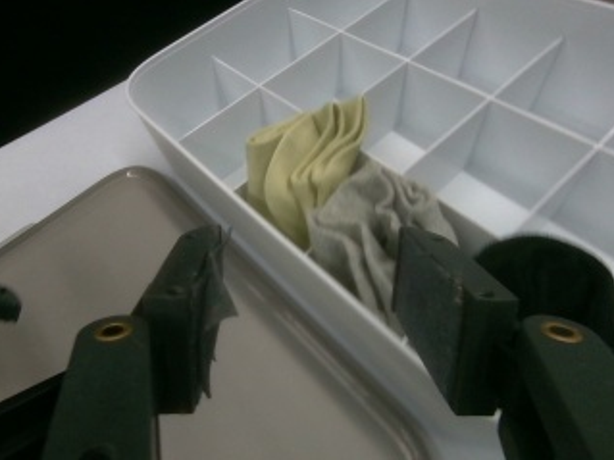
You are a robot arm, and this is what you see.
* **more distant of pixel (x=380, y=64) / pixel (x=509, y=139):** pixel (x=380, y=64)
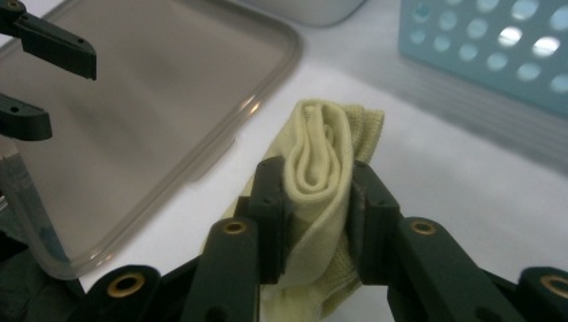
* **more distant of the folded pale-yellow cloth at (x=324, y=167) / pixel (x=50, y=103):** pixel (x=50, y=103)
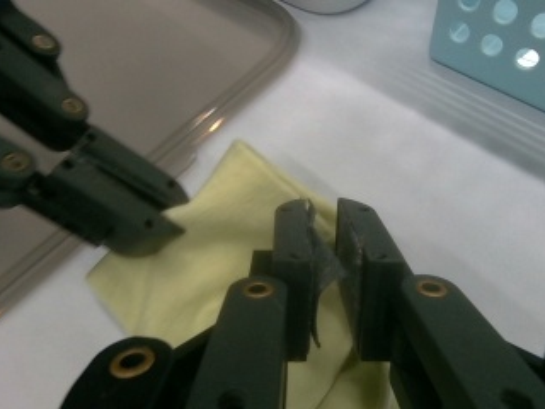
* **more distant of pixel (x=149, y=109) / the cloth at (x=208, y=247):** pixel (x=149, y=109)
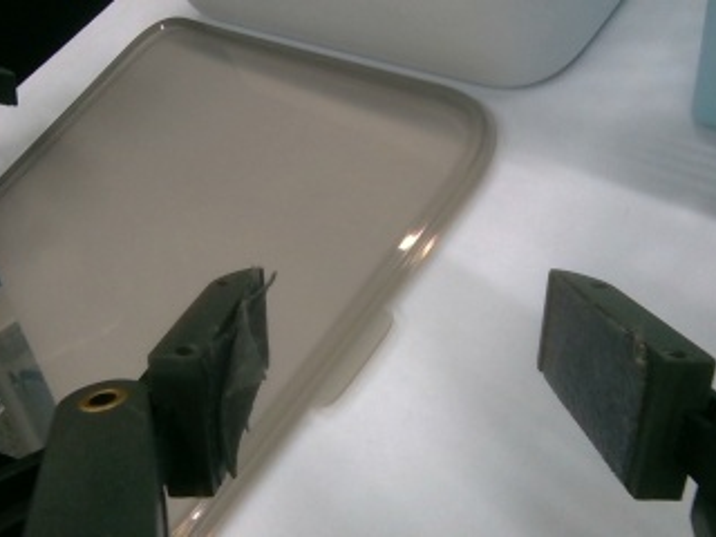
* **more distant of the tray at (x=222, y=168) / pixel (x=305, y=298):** the tray at (x=222, y=168)
